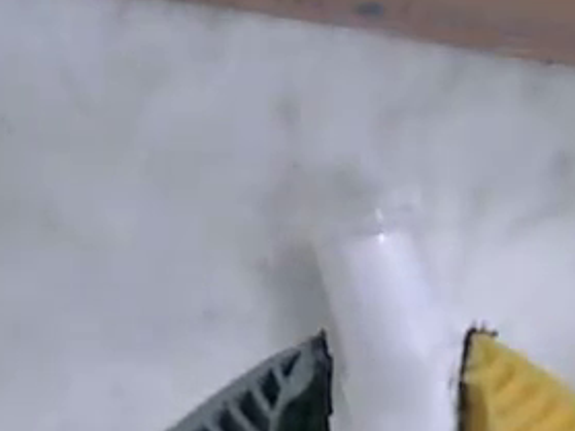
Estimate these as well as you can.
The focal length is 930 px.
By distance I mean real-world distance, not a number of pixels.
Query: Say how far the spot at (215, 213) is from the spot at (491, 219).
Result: approx. 5.0 cm
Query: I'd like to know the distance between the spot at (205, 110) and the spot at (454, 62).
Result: approx. 4.6 cm
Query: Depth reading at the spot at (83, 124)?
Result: approx. 16.7 cm
